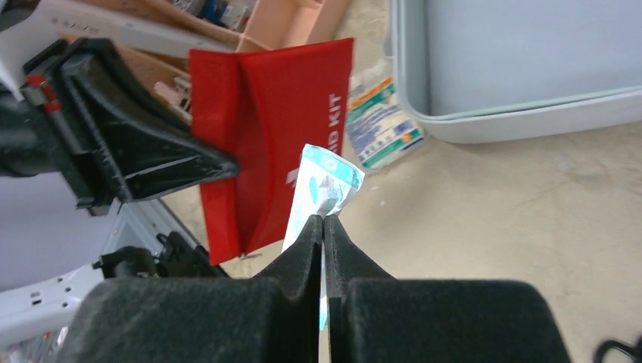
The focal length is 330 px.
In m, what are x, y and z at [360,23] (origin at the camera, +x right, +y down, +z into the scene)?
(0.045, -0.221, 0.441)

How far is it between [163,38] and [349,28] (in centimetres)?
23.6

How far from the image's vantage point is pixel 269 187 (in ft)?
0.820

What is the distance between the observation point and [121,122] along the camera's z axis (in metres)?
0.202

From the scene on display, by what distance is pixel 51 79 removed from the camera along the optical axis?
171mm

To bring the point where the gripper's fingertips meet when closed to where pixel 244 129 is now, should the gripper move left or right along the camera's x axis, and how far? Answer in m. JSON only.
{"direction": "left", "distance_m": 0.058}

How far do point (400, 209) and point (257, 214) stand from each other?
18.4 centimetres

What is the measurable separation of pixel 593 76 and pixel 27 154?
44.1 cm

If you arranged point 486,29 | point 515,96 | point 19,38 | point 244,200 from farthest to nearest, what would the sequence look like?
point 486,29
point 515,96
point 244,200
point 19,38

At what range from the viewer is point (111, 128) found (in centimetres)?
20.3

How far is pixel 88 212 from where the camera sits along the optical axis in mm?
216

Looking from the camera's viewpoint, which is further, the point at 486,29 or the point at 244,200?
the point at 486,29

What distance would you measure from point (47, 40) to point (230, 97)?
0.357 ft

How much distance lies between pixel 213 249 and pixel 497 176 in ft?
0.925

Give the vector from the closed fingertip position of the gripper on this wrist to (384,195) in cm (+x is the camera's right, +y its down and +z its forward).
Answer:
(7.1, -0.5, 24.6)

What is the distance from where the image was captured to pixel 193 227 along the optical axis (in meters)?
0.583

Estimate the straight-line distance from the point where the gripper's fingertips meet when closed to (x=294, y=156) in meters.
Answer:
0.111

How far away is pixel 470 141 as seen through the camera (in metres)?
0.331

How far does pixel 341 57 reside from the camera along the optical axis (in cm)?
25.3

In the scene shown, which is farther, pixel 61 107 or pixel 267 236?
pixel 267 236

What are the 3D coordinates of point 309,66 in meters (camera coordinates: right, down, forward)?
(-0.013, -0.086, 0.234)

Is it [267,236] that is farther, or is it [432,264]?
[432,264]

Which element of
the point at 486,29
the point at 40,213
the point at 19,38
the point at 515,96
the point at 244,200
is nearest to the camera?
the point at 19,38

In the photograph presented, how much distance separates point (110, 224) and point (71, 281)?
1.195 ft

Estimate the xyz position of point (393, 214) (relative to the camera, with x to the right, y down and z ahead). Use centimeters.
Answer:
(7.8, 3.2, 38.8)

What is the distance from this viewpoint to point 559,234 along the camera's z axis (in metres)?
0.300

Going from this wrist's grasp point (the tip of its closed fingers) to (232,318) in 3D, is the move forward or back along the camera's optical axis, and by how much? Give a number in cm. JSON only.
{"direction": "back", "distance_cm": 11.8}
